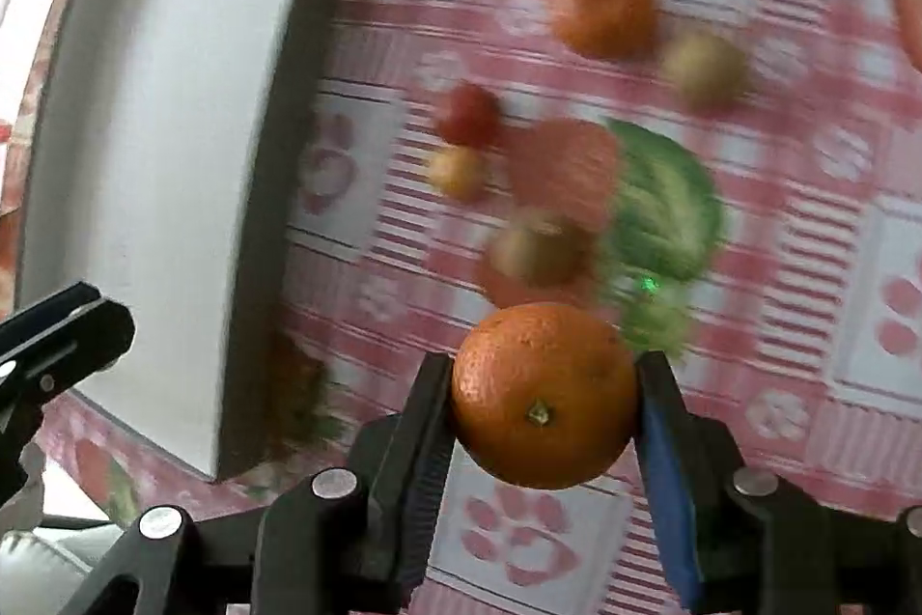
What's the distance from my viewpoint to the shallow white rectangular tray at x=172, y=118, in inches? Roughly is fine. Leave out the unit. 11
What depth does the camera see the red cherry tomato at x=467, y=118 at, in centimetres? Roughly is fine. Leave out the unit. 22
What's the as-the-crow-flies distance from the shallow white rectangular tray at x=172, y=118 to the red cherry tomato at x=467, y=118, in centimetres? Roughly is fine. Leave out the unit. 19
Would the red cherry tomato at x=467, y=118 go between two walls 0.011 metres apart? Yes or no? No.
